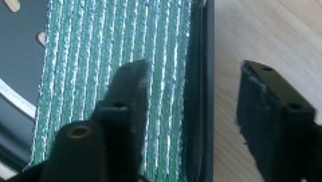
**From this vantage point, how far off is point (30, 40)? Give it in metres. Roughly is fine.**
0.18 metres

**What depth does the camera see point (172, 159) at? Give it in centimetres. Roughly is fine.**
14 centimetres

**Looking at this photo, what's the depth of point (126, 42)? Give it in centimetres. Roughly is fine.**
14 centimetres

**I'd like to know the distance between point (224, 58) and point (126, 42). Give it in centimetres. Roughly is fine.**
7 centimetres

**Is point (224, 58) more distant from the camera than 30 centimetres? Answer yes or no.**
no

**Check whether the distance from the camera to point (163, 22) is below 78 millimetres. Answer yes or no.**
no

